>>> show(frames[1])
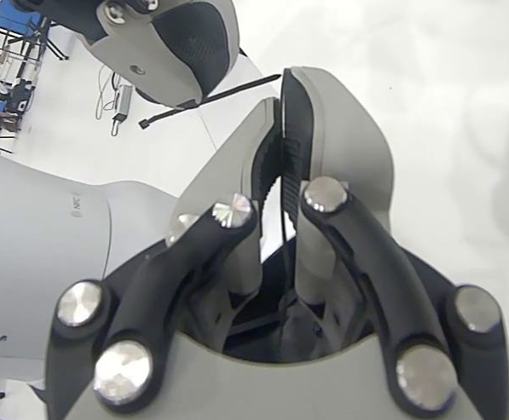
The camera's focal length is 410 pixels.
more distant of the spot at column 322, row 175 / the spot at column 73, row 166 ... The spot at column 73, row 166.
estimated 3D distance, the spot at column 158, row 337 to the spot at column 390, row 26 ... 39.4 cm.
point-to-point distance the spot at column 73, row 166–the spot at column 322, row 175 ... 338.2 cm.
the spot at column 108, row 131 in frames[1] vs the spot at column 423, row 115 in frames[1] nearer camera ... The spot at column 423, row 115 in frames[1].
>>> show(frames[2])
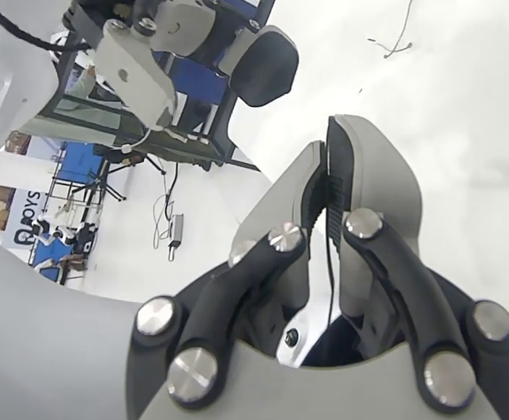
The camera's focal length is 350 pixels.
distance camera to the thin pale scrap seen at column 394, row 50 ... 41.5 cm.
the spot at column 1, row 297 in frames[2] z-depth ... 41.6 cm.
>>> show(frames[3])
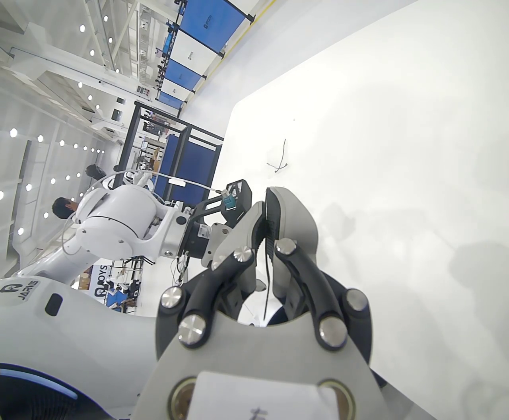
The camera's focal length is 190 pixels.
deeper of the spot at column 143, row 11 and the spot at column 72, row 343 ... The spot at column 143, row 11.
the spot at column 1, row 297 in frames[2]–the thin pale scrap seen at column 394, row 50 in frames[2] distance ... 54.1 cm.
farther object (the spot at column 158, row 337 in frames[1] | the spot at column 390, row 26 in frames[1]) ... The spot at column 390, row 26 in frames[1].
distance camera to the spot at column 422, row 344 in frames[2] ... 6.3 cm.
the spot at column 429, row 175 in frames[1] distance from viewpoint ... 33.4 cm.
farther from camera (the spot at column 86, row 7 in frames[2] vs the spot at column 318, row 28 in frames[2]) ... The spot at column 318, row 28 in frames[2].
